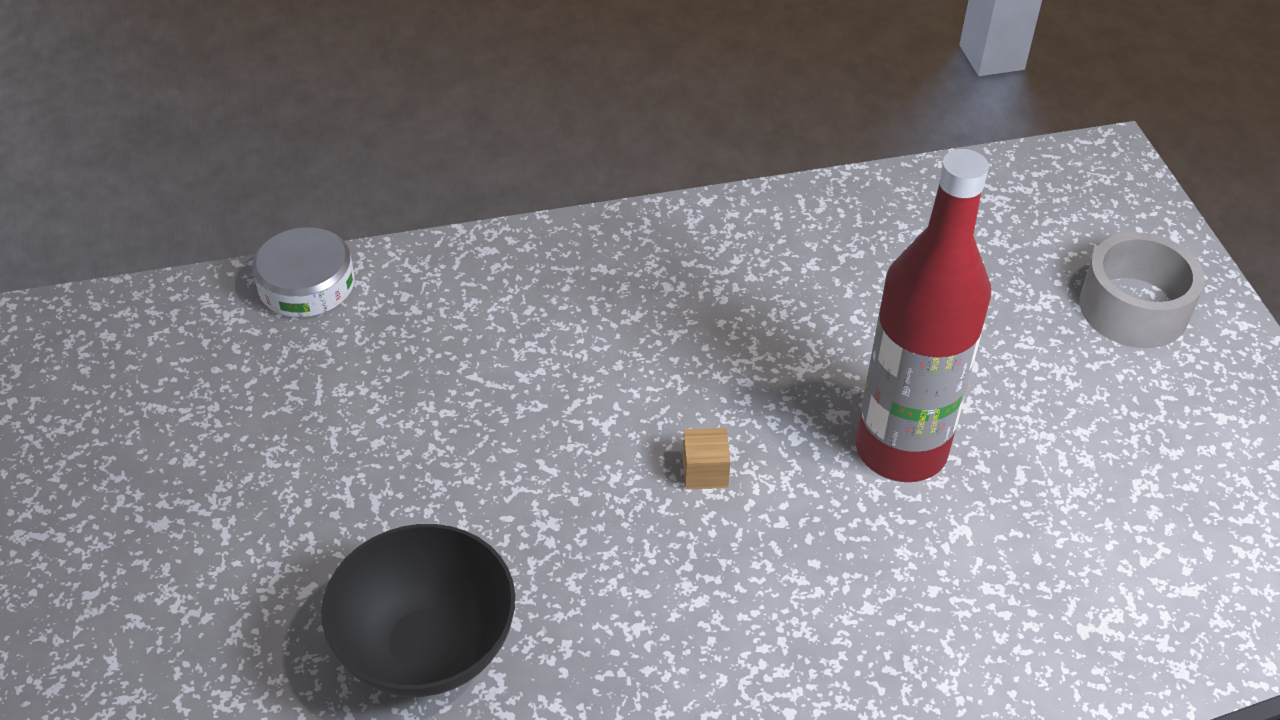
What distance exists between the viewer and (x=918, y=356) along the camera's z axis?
108.2 cm

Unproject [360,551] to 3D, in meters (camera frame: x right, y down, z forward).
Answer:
(-0.202, 0.139, 1.082)

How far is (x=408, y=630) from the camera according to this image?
3.587 feet

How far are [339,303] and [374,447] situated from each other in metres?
0.163

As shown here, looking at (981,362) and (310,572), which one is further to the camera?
(981,362)

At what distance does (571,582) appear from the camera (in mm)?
1127

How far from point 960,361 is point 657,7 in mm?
1955

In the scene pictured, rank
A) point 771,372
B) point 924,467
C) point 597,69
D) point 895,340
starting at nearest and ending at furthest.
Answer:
point 895,340 < point 924,467 < point 771,372 < point 597,69

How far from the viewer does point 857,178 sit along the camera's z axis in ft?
4.701

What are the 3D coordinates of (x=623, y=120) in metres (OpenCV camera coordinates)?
(-0.030, -0.430, 2.681)

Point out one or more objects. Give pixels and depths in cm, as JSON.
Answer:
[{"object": "can", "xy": [303, 272], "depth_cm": 129.3}, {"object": "bowl", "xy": [419, 609], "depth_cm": 110.5}]

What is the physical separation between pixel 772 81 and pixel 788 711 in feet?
6.138

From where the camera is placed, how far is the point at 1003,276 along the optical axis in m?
1.347

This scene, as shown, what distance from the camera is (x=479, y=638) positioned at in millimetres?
1085

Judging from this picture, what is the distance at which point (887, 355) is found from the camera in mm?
1104

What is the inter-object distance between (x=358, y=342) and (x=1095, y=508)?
62.5 centimetres

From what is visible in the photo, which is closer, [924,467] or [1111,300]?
[924,467]

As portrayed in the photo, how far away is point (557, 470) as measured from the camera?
1.197 m
